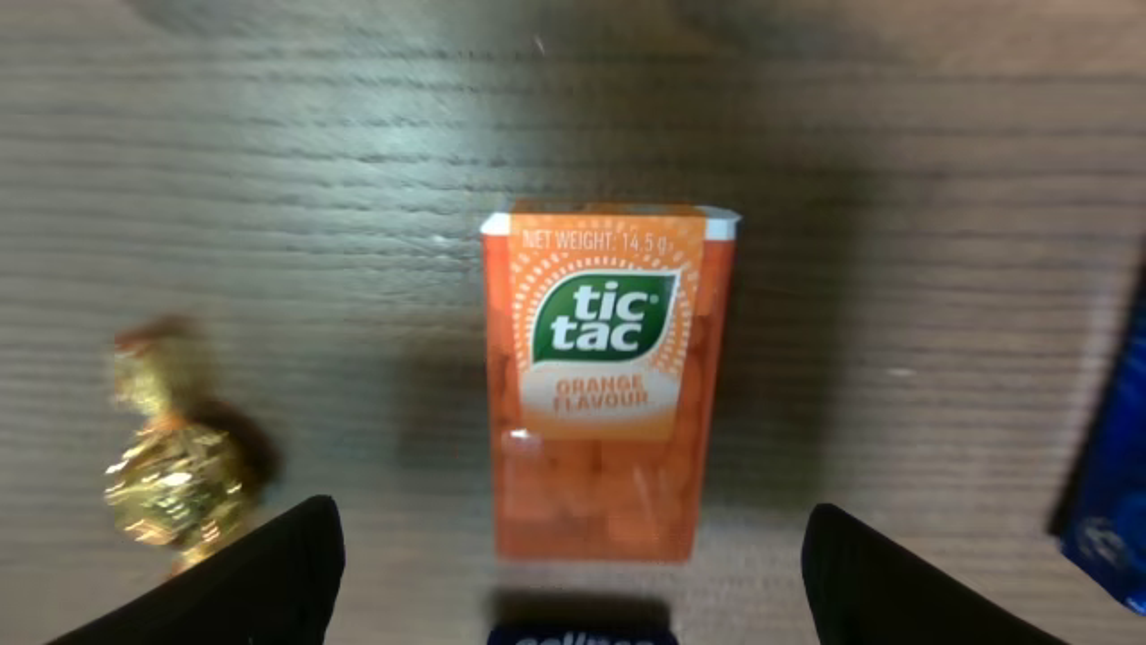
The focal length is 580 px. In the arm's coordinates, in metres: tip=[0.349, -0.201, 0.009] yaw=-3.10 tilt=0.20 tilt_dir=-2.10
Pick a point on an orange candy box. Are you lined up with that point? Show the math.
Orange candy box: pixel (609, 387)
Where the gripper would land: (560, 517)
Gap right in the image ≈ 0.008 m
Gap up in the image ≈ 0.026 m
Image right, in the arm's axes = (cos(yaw), sin(yaw)) = (cos(-3.10), sin(-3.10)) = (-0.999, -0.042)
Image up, in the arm's axes = (-sin(yaw), cos(yaw)) = (0.042, -0.999)
Move = gap right × image right + gap up × image up = 0.008 × (-0.999, -0.042) + 0.026 × (0.042, -0.999) = (-0.007, -0.026) m
Goal = tip + move = (0.349, -0.201) + (-0.007, -0.026) = (0.342, -0.227) m
Length of the move = √((-0.007)² + (-0.026)²) = 0.027 m
Lined up (within 0.02 m)? 0.027 ≥ 0.02, so no
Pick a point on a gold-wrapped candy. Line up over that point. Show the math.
Gold-wrapped candy: pixel (171, 470)
Where the gripper would land: (560, 517)
Gap right in the image ≈ -0.068 m
Gap up in the image ≈ 0.010 m
Image right, in the arm's axes = (cos(yaw), sin(yaw)) = (cos(-3.10), sin(-3.10)) = (-0.999, -0.042)
Image up, in the arm's axes = (-sin(yaw), cos(yaw)) = (0.042, -0.999)
Move = gap right × image right + gap up × image up = -0.068 × (-0.999, -0.042) + 0.010 × (0.042, -0.999) = (0.068, -0.007) m
Goal = tip + move = (0.349, -0.201) + (0.068, -0.007) = (0.417, -0.208) m
Length of the move = √(0.068² + (-0.007)²) = 0.068 m
Lined up before the move (within 0.02 m)? 0.068 ≥ 0.02, so no
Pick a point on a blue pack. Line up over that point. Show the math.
Blue pack: pixel (1109, 484)
Where the gripper would land: (560, 517)
Gap right in the image ≈ 0.107 m
Gap up in the image ≈ 0.000 m
Image right, in the arm's axes = (cos(yaw), sin(yaw)) = (cos(-3.10), sin(-3.10)) = (-0.999, -0.042)
Image up, in the arm's axes = (-sin(yaw), cos(yaw)) = (0.042, -0.999)
Move = gap right × image right + gap up × image up = 0.107 × (-0.999, -0.042) + 0.000 × (0.042, -0.999) = (-0.107, -0.004) m
Goal = tip + move = (0.349, -0.201) + (-0.107, -0.004) = (0.242, -0.205) m
Length of the move = √((-0.107)² + (-0.004)²) = 0.107 m
Lined up before the move (within 0.02 m)? 0.107 ≥ 0.02, so no
